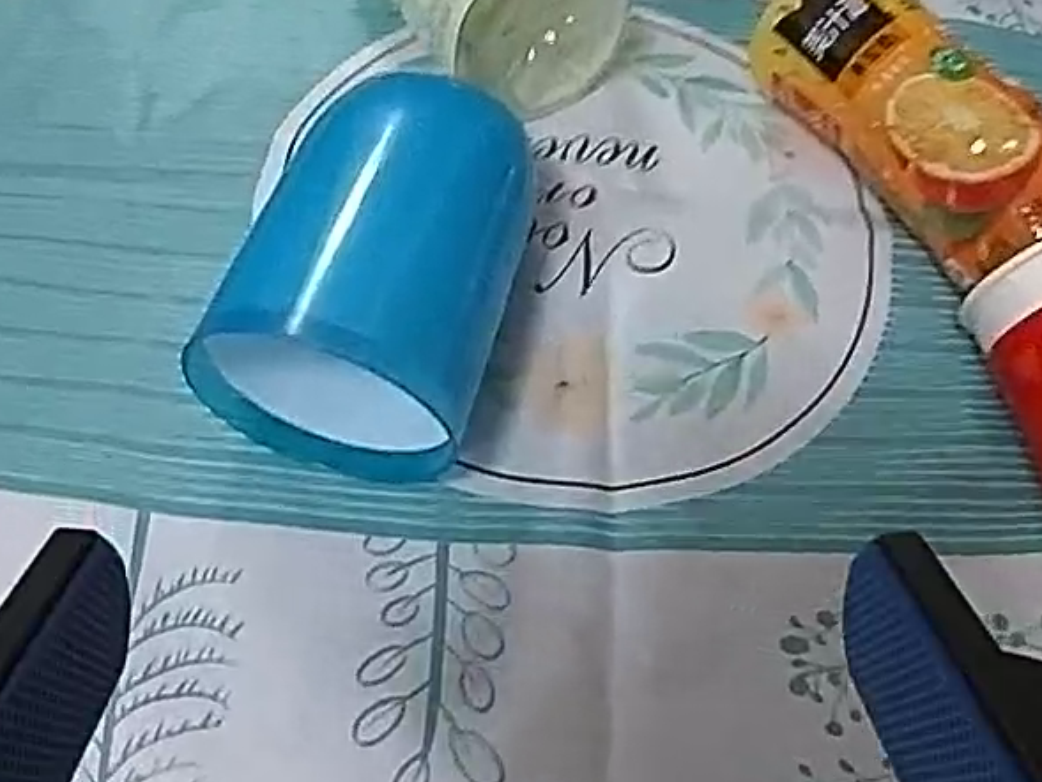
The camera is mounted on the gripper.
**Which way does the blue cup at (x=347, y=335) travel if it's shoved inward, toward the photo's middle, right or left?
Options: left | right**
right

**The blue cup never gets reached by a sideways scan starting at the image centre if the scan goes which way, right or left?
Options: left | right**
right

